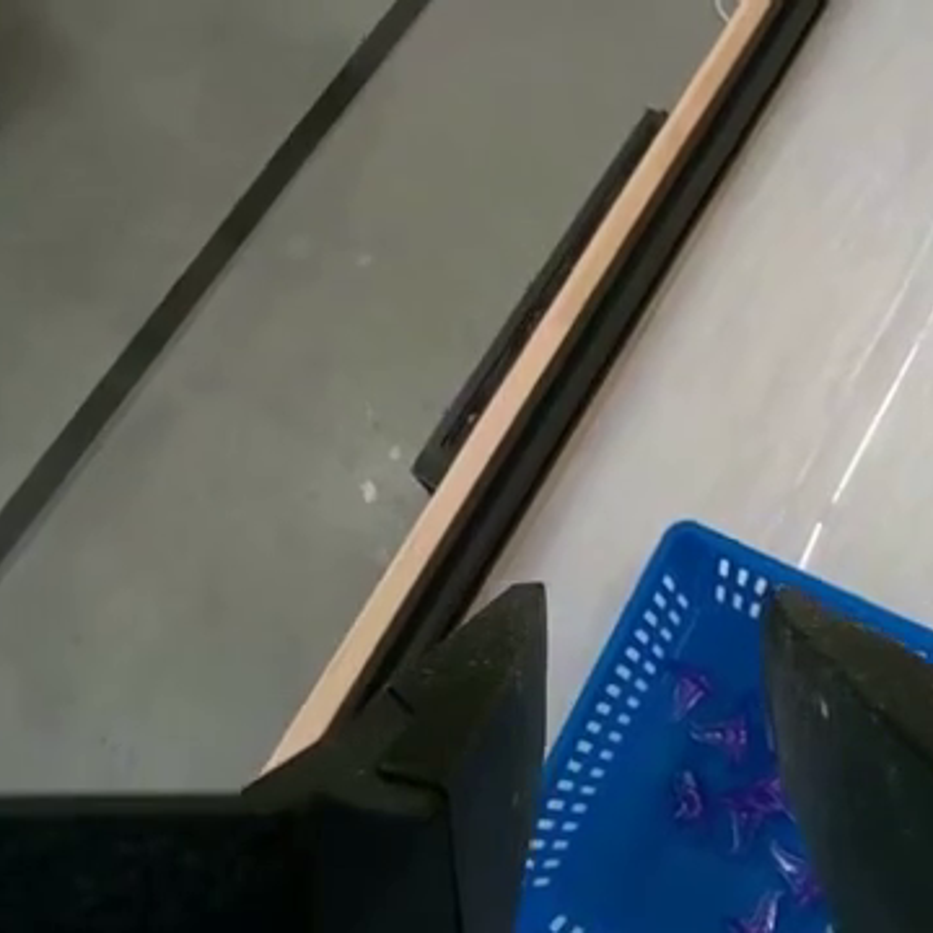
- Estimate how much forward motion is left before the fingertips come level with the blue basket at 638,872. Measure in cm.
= 13.9
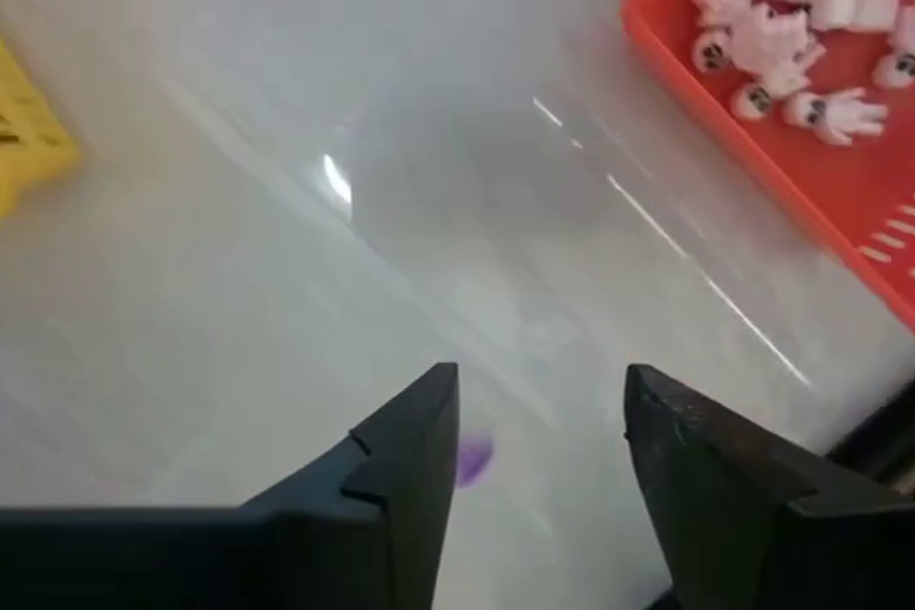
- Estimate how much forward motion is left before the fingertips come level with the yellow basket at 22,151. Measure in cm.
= 7.1
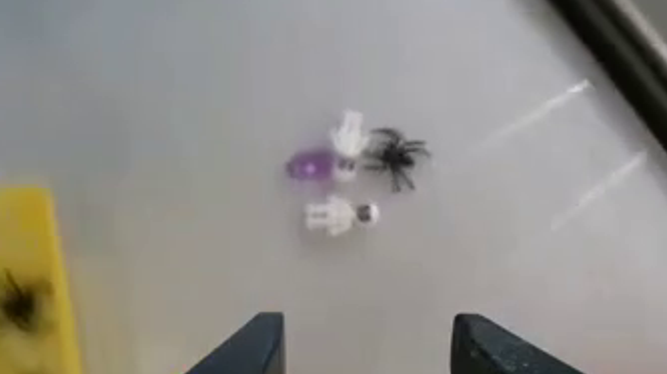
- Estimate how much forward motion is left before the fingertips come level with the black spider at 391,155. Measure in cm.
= 22.0
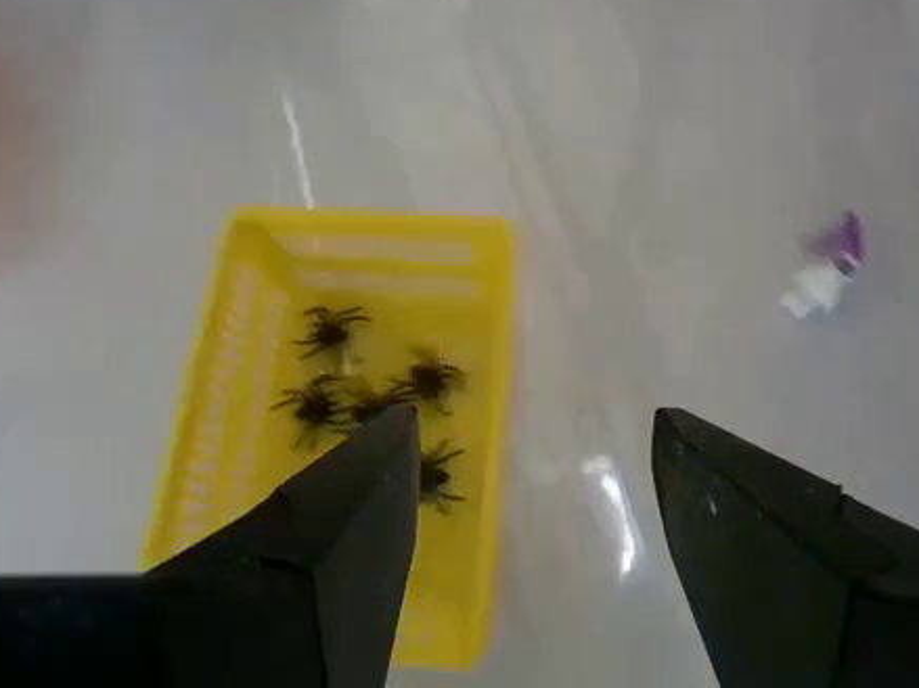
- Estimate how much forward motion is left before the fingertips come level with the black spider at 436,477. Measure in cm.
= 13.6
